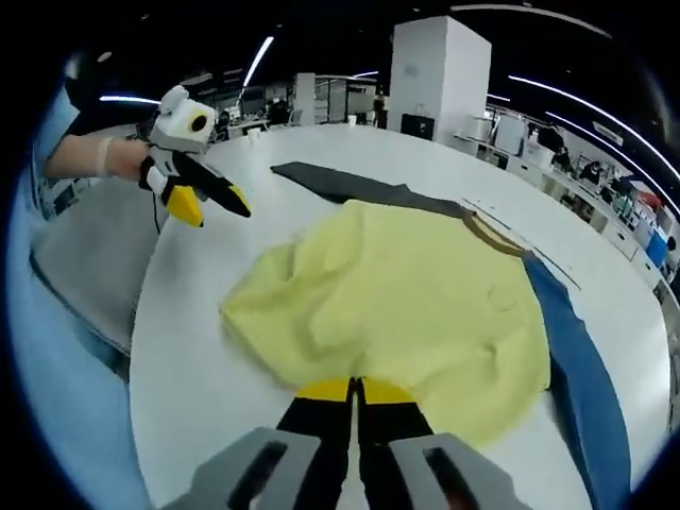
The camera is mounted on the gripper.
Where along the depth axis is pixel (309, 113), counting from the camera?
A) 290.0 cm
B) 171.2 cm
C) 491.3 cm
C)
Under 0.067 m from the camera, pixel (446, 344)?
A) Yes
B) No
B)
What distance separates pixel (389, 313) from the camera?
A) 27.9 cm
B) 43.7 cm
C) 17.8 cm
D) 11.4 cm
C)
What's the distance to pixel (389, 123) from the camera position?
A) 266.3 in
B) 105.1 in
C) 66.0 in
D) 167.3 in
B)
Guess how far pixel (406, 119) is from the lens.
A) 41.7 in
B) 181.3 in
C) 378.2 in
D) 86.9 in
D)
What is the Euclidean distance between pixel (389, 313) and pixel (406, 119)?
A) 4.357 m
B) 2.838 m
B)
